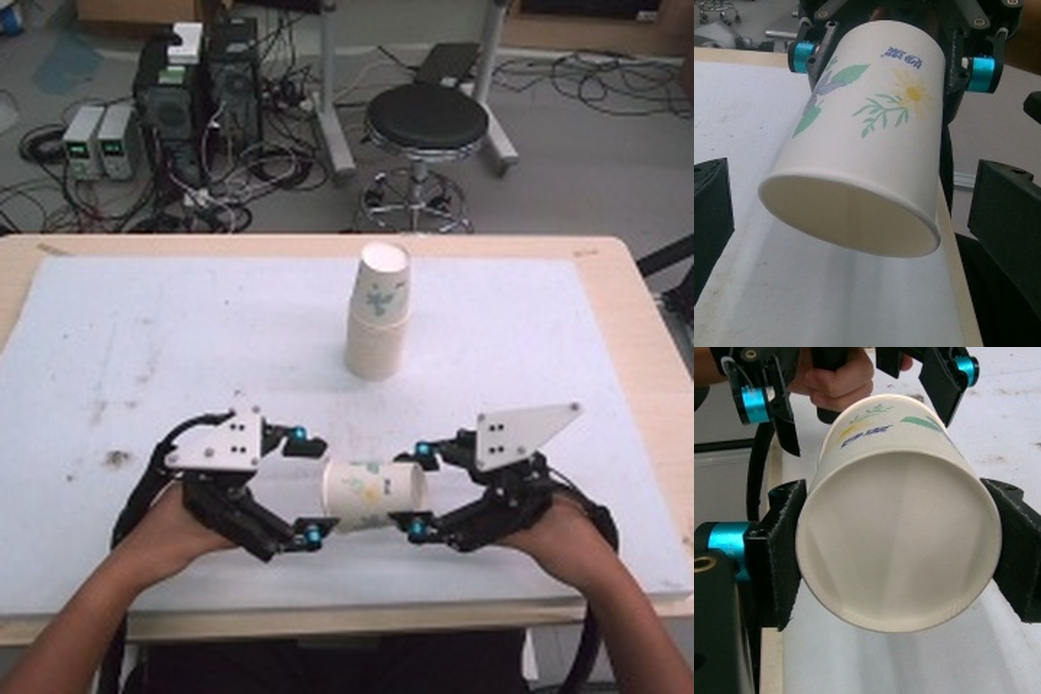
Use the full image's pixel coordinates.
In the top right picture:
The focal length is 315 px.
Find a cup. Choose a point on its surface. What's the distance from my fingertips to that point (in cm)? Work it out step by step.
Where the fingertips would meet: pixel (849, 193), depth ~ 11.4 cm
Cup: pixel (863, 136), depth ~ 9.7 cm
Forward = object depth - fingertip depth = 9.7 - 11.4 = -1.7 cm
Right of the fingertips ~ 0.3 cm
Down from the fingertips ~ -1.9 cm
Straight-line distance = sqrt(forward**2 + right**2 + down**2) = sqrt((-1.7)**2 + 0.3**2 + (-1.9)**2) = 2.6 cm
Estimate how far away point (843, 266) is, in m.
0.207
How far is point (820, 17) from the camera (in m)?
0.159
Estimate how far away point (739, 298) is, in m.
0.186
